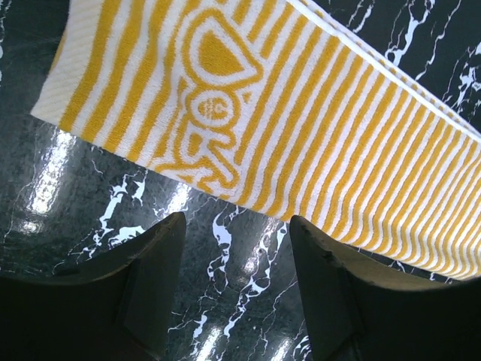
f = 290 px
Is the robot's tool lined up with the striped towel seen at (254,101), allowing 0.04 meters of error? yes
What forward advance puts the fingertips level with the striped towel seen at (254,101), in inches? Something like 5.0 inches.
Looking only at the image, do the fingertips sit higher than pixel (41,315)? Yes.
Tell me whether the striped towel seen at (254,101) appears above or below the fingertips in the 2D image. The striped towel seen at (254,101) appears above the fingertips in the 2D image.
